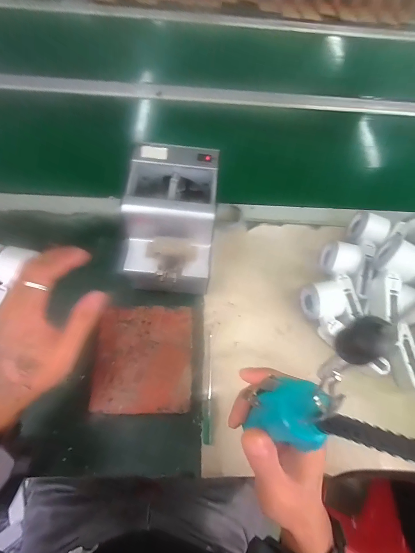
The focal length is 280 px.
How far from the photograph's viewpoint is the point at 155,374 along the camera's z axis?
15.00 inches

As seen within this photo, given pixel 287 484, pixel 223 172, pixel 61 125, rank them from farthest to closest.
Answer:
1. pixel 61 125
2. pixel 223 172
3. pixel 287 484

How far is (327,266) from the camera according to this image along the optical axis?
478 mm

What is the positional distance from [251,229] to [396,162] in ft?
3.31

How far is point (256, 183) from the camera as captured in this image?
62.9 centimetres

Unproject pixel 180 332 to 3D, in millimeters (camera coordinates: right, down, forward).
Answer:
(-39, 80, 404)

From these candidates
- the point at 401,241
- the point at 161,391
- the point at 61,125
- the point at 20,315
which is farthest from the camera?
the point at 61,125

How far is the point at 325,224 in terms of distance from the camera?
53.2 cm

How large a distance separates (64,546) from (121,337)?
0.34m

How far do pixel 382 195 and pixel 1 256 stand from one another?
137.7 centimetres

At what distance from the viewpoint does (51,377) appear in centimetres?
27.7

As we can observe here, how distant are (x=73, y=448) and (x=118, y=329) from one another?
164 mm

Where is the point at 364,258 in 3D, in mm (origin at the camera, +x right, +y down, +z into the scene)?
(264, -30, 473)

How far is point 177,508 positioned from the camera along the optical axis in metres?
0.46

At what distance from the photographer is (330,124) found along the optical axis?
584 millimetres

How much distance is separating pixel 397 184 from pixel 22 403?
143.1 cm

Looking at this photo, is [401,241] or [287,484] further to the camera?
[401,241]

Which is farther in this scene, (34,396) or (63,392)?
(63,392)

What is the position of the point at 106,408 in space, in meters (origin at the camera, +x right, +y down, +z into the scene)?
(-0.129, 0.169, 0.361)

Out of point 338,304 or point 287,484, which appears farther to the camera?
point 338,304

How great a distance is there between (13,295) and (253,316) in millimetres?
333

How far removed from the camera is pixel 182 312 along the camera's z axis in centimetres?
41.9

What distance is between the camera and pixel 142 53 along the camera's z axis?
0.96 m
